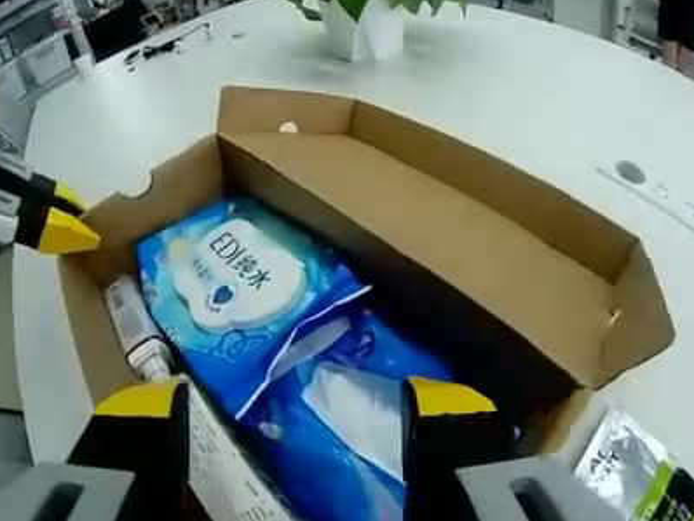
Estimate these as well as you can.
Please determine how far apart point (173, 166) and point (536, 230) are. Give it in meters.

Approximately 0.281 meters

Order the smaller blue pack located at (370, 413) and point (173, 166) by distance to the camera: which is closest?

The smaller blue pack located at (370, 413)

Guess how far point (213, 13) is from the lens. Give it in meters.

Approximately 1.275 meters

Checking: how far is point (536, 230) from my camera right now? Give it in meters.

Approximately 0.255 meters

Depth reading at point (251, 77)? Give it in meters.

Approximately 0.580 meters

What's the range from the camera to point (145, 201)? Give it in meters.

Approximately 0.245 meters

How far does the camera sit from point (598, 250)? Give it in meters.

Approximately 0.222 meters

